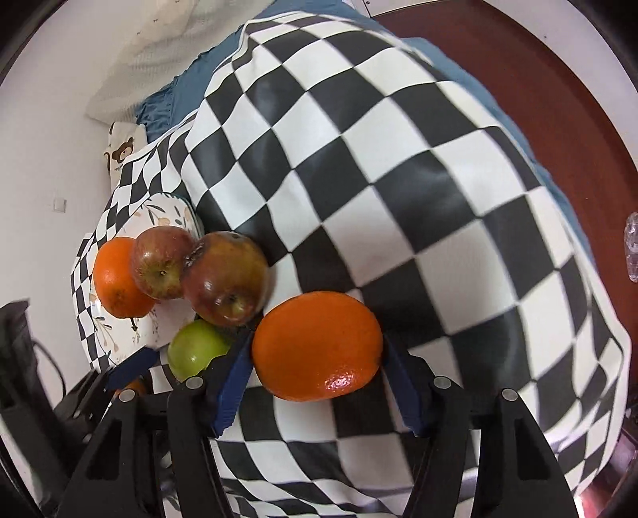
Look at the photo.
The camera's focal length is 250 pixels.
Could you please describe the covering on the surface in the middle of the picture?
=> It is a black and white checkered cloth.
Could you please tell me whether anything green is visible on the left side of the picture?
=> Yes, there is.
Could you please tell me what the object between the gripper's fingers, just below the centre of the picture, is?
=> It is an orange.
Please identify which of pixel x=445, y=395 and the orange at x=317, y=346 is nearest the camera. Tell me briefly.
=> Pixel x=445, y=395 is closer to the camera.
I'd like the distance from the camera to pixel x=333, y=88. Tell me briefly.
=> Estimated at 12.8 centimeters.
